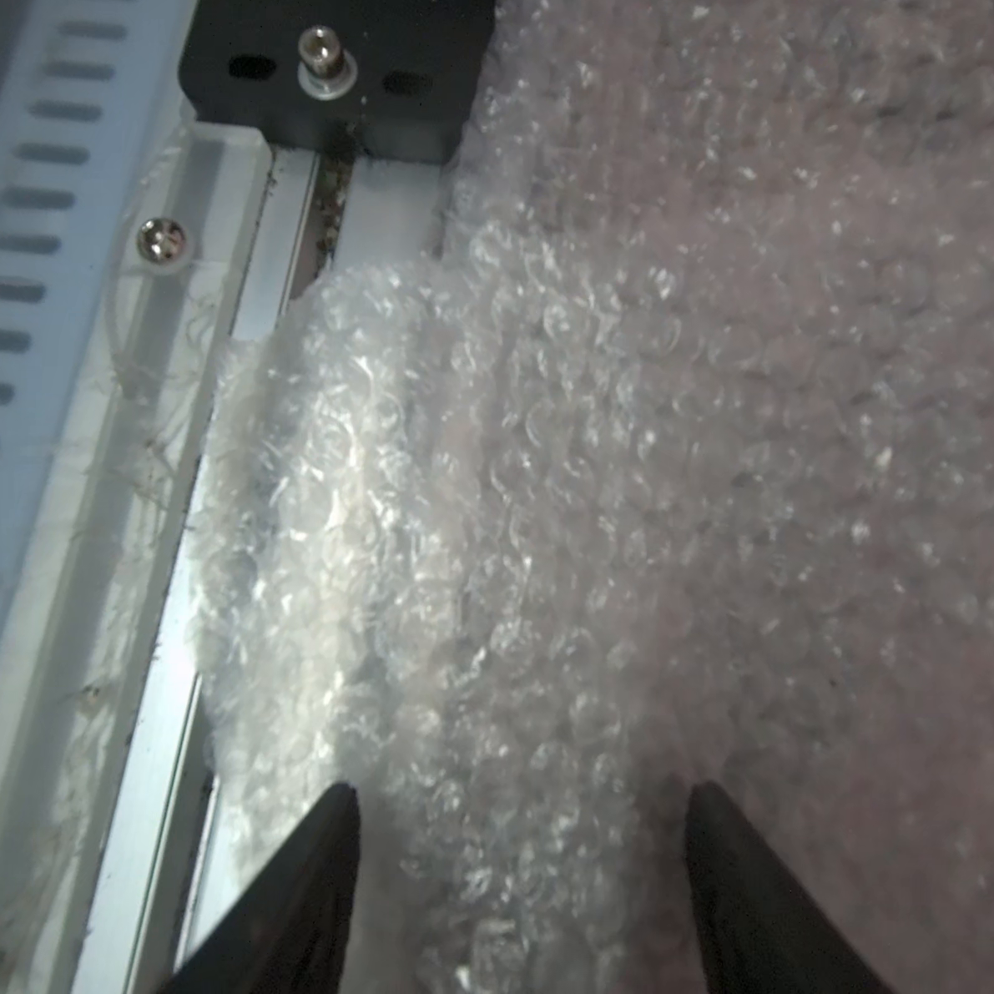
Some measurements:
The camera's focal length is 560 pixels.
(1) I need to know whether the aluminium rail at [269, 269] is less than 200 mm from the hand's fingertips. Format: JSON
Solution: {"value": true}
